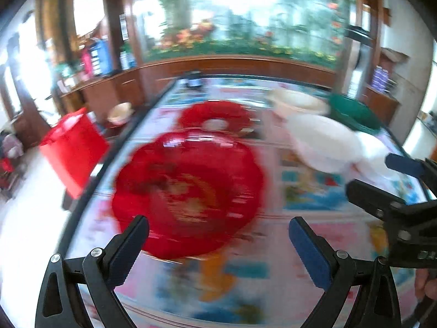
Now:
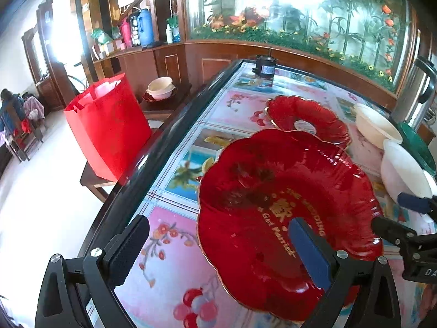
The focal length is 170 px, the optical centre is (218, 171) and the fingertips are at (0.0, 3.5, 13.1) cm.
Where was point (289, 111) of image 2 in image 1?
[202, 114]
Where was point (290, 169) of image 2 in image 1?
[186, 159]
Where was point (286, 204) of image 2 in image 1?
[184, 185]
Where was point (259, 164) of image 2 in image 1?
[161, 160]
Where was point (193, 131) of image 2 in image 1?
[125, 147]
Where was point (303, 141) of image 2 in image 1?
[195, 135]
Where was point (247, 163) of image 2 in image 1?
[152, 160]
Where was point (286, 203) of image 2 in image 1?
[184, 184]
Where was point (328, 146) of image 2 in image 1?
[214, 134]
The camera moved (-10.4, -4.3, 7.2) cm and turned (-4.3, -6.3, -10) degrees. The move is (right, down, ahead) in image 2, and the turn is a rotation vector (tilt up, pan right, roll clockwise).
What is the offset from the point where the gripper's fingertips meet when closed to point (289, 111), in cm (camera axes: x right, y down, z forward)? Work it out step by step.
Match in image 1: (202, 114)
Lens distortion: too large to triangulate
Estimated depth ~ 28.6 cm
Right of the camera ~ 13.3 cm
Down from the camera ~ -11.3 cm
Offset = (right, down, depth) - fingertips = (13.3, -11.3, 28.6) - (0.0, 3.5, 13.1) = (13.3, -14.8, 15.5) cm
Between the fingers? no
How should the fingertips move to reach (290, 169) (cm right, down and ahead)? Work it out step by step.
Match in image 1: (186, 159)
Lens distortion: small
Without the rotation = (186, 159) rotated by (4.3, 6.3, 10) degrees = (208, 143)
Disparity in x = 208 - 290 = -82 px
Pixels from centre = 208 - 218 = -10 px
Depth = (focal length * move right - pixels from centre * move ahead) / disparity = (170 * (-10.4) - (-10) * 7.2) / (-82) = (-1768 - (-72)) / (-82) = -1696 / (-82) = 20.7 cm
Right of the camera ~ 9.3 cm
Down from the camera ~ -0.3 cm
Offset = (right, down, depth) - fingertips = (9.3, -0.3, 20.7) - (0.0, 3.5, 13.1) = (9.3, -3.8, 7.6) cm
Between the fingers? no
